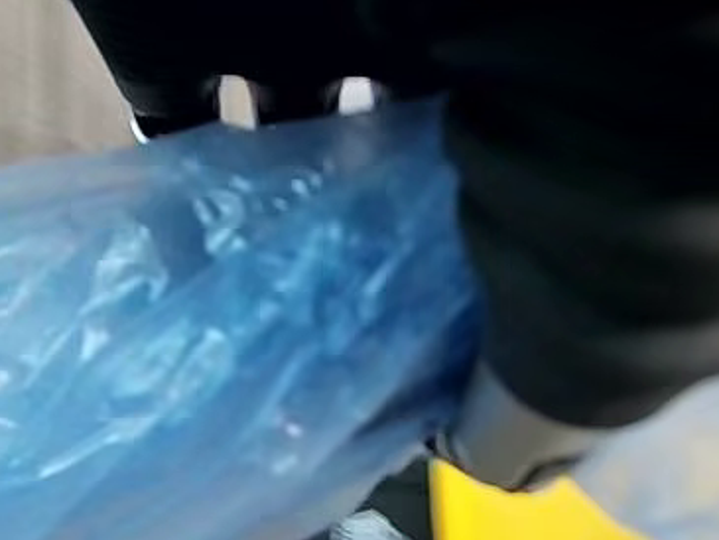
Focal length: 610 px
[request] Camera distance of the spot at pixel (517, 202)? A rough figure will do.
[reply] 6 cm.
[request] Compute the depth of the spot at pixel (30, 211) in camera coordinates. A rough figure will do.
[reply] 9 cm.
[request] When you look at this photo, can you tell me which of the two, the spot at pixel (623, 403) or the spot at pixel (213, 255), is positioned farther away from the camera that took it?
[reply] The spot at pixel (213, 255).
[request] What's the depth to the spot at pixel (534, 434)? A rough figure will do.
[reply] 9 cm.
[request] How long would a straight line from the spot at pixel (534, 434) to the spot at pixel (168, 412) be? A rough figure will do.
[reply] 5 cm.
